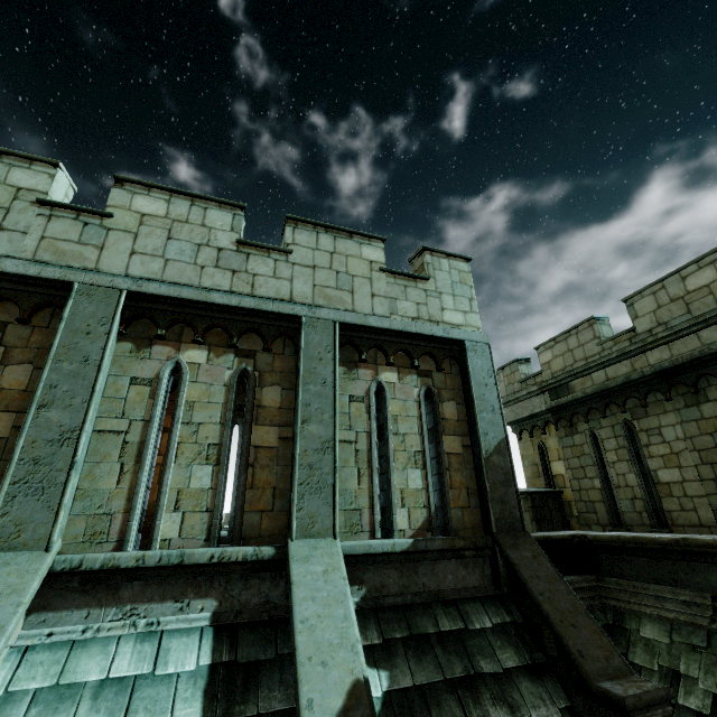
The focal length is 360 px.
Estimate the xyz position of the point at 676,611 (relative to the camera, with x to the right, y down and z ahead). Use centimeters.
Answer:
(422, 336, 477)

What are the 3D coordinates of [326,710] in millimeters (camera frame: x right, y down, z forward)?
(-285, 3144, 3199)

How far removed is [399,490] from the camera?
566 cm

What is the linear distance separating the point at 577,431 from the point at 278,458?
9.01m

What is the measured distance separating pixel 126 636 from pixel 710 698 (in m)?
6.41

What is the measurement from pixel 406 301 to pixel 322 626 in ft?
17.1

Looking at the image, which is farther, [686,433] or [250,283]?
[686,433]

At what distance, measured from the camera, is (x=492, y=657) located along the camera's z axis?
4.52 metres

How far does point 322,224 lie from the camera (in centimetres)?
694

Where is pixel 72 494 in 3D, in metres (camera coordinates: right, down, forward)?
(-3.40, 1.62, 4.26)

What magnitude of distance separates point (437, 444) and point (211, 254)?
16.3ft

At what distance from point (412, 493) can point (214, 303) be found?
14.2 ft

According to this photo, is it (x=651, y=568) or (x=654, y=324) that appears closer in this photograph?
(x=651, y=568)

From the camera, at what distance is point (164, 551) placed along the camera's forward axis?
4254mm

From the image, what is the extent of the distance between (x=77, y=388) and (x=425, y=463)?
5063 mm

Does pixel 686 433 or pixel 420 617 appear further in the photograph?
pixel 686 433

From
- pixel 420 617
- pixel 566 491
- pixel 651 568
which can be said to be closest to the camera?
pixel 420 617

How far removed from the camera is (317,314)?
612 cm

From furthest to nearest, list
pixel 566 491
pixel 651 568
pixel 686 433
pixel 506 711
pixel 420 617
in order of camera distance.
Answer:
pixel 566 491 > pixel 686 433 > pixel 651 568 > pixel 420 617 > pixel 506 711

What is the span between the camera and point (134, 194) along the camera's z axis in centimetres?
592

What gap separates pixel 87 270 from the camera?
5250mm

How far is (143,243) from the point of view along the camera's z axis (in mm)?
5629

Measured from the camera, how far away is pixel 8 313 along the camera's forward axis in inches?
190
